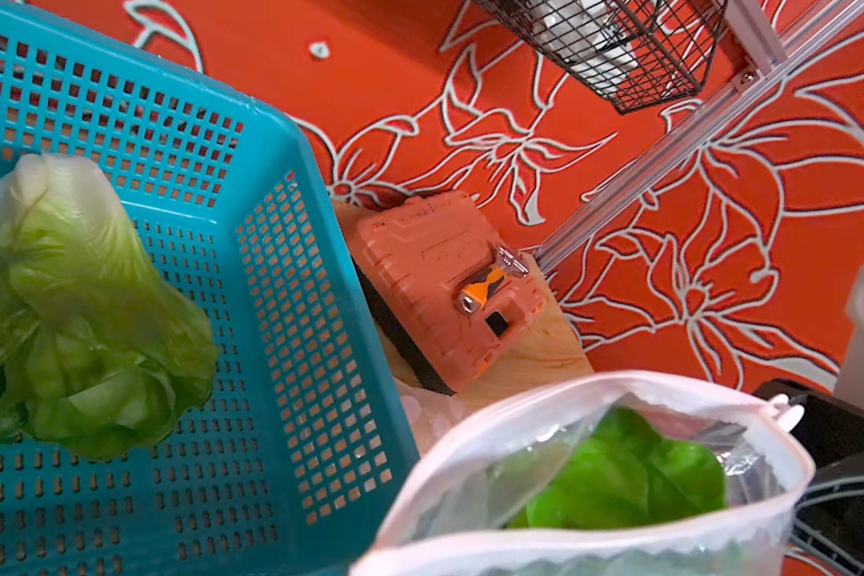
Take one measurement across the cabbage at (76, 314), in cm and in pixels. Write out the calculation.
True size ≈ 15.4 cm
Endpoints: (56, 443), (99, 170)
Size in the image = √((99 - 56)² + (443 - 170)²) = 276 px
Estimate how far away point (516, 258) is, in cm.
67.7
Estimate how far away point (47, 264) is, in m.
0.263
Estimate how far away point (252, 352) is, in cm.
42.1
